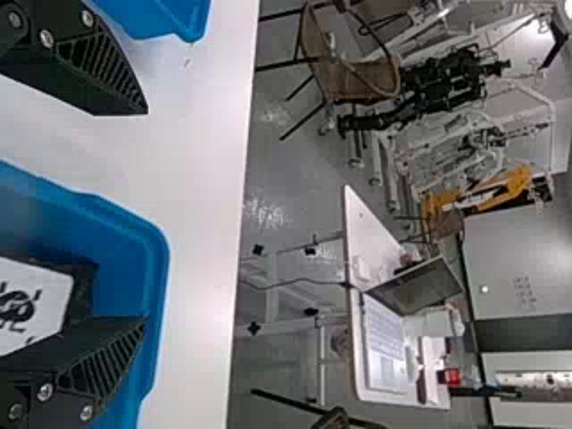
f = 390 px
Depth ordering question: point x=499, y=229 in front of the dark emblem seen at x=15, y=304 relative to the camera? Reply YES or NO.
NO

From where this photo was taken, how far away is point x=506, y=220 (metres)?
8.600m from the camera.

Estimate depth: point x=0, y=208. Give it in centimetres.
Approximately 24.0cm.

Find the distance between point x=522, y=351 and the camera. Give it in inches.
316.8in or so.

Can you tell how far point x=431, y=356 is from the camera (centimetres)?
Close to 161.6cm.

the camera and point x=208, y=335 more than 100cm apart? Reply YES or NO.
NO

